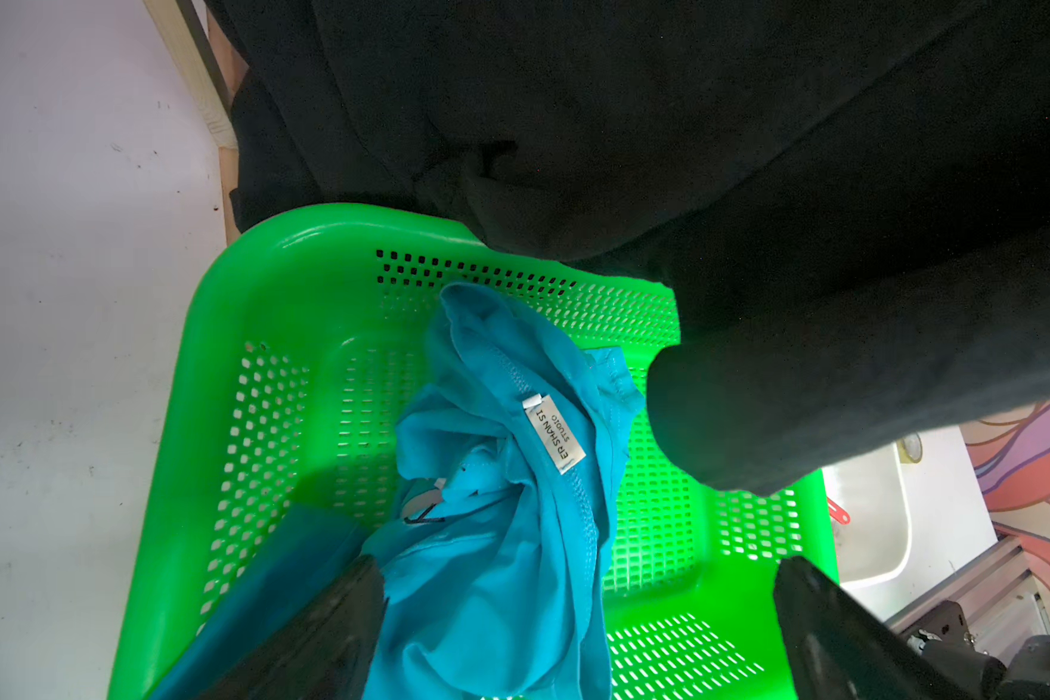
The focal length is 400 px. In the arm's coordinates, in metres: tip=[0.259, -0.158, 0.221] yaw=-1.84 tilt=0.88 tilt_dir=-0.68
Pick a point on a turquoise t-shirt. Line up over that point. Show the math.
Turquoise t-shirt: pixel (514, 495)
Spot straight below the gripper: (466, 531)
Error right in the picture ≈ 0.021 m
Error up in the picture ≈ 0.016 m
Picture right, in the arm's axes = (cos(yaw), sin(yaw)) = (cos(-1.84), sin(-1.84)) = (-0.266, -0.964)
Picture up, in the arm's axes = (-sin(yaw), cos(yaw)) = (0.964, -0.266)
Move = error right × picture right + error up × picture up = 0.021 × (-0.266, -0.964) + 0.016 × (0.964, -0.266) = (0.010, -0.025) m
New position = tip + move = (0.259, -0.158) + (0.010, -0.025) = (0.269, -0.183) m
Distance to move = √(0.010² + (-0.025)²) = 0.027 m
Lined up to begin with (within 0.02 m)? 0.027 ≥ 0.02, so no
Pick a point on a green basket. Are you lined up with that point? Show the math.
Green basket: pixel (279, 279)
Spot straight below the gripper: (466, 531)
Error right in the picture ≈ -0.100 m
Error up in the picture ≈ 0.109 m
Picture right, in the arm's axes = (cos(yaw), sin(yaw)) = (cos(-1.84), sin(-1.84)) = (-0.266, -0.964)
Picture up, in the arm's axes = (-sin(yaw), cos(yaw)) = (0.964, -0.266)
Move = error right × picture right + error up × picture up = -0.100 × (-0.266, -0.964) + 0.109 × (0.964, -0.266) = (0.132, 0.067) m
New position = tip + move = (0.259, -0.158) + (0.132, 0.067) = (0.391, -0.091) m
Distance to move = √(0.132² + 0.067²) = 0.148 m
Lined up (within 0.02 m)? 0.148 ≥ 0.02, so no
